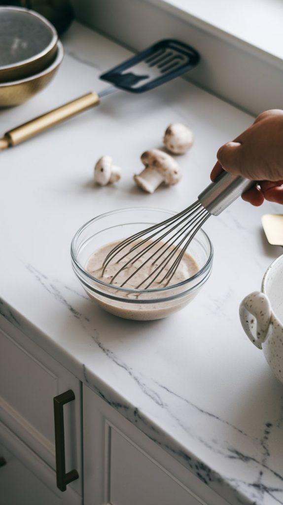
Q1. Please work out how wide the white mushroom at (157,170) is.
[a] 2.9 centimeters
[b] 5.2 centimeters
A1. [b]

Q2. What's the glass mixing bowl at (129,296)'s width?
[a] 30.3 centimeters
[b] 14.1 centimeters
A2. [b]

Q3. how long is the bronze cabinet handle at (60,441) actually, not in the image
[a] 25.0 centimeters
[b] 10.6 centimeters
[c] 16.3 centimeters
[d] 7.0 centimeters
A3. [b]

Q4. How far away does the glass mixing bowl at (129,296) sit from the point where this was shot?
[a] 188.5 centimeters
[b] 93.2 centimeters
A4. [b]

